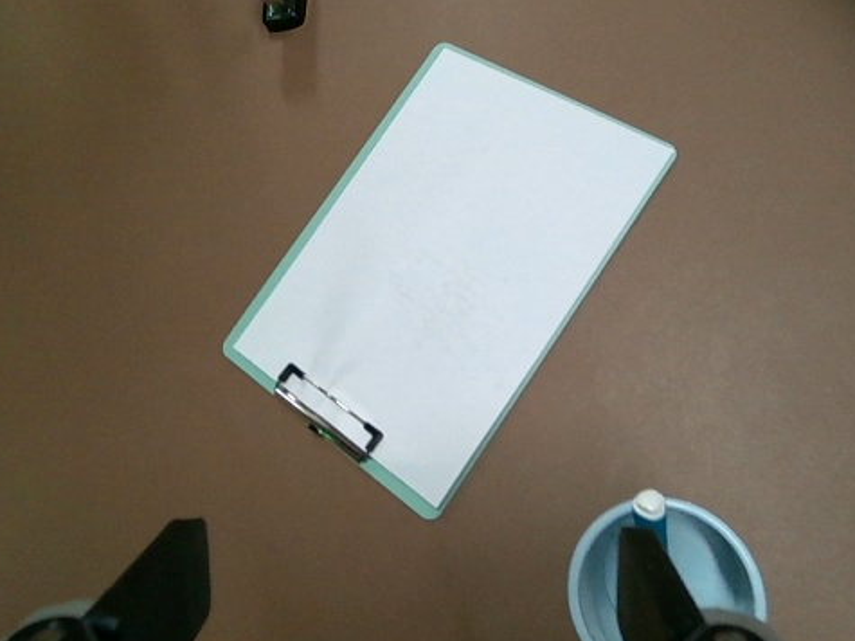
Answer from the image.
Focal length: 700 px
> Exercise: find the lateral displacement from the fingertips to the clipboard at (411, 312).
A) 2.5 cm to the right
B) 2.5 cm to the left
B
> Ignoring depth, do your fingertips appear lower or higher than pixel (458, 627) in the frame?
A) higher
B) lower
A
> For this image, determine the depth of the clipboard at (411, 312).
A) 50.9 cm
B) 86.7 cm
A
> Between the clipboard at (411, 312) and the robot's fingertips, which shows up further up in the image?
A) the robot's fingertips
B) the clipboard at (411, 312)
B
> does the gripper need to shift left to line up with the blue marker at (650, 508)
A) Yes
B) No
B
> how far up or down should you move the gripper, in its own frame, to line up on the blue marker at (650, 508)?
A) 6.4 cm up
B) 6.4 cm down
B
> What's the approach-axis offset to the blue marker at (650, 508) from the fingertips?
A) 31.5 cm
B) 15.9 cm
B
